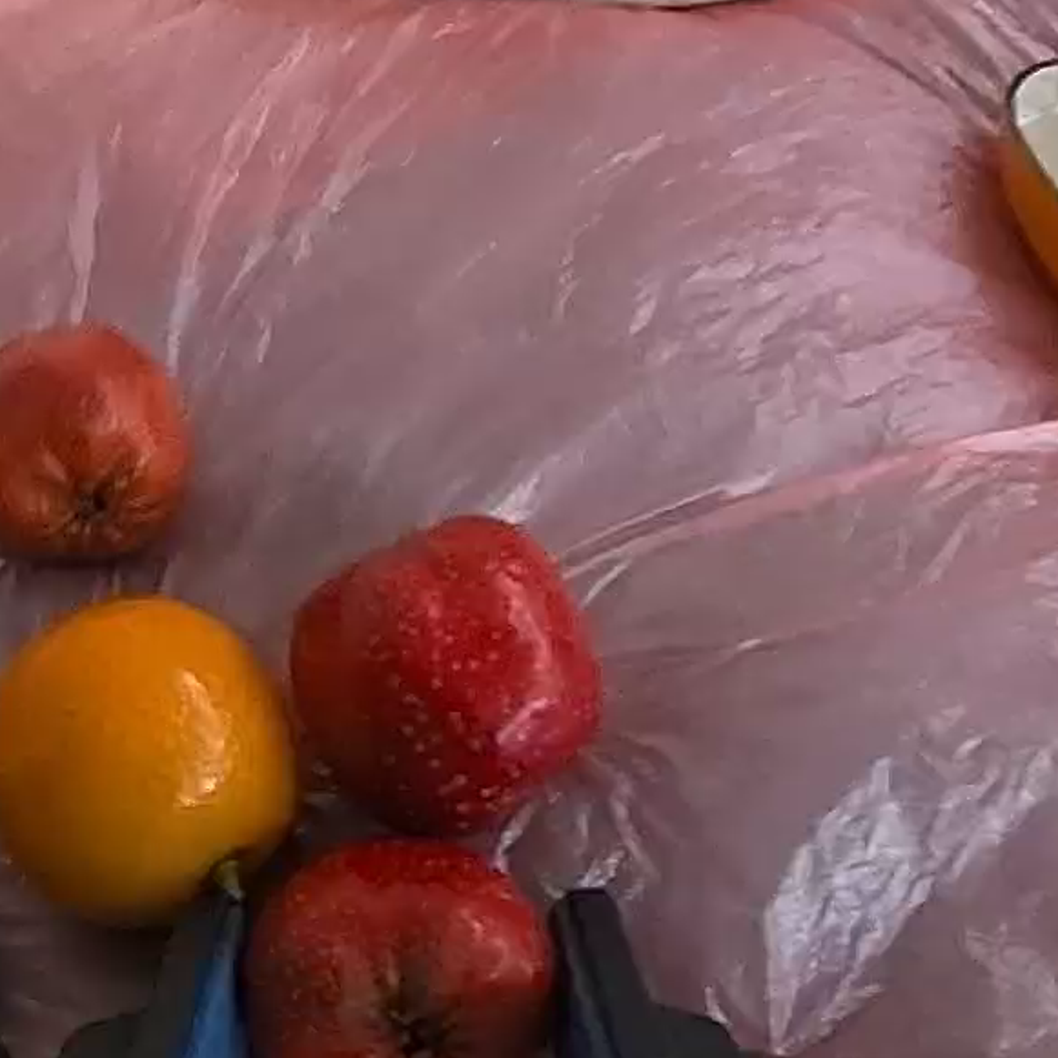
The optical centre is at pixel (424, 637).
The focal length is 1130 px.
Q1. Relative to the camera, what is the 3D location of the separate red apple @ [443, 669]? Give three values in cm along the axes x forward, y left, z up.
A1. (11.6, -0.5, -0.3)

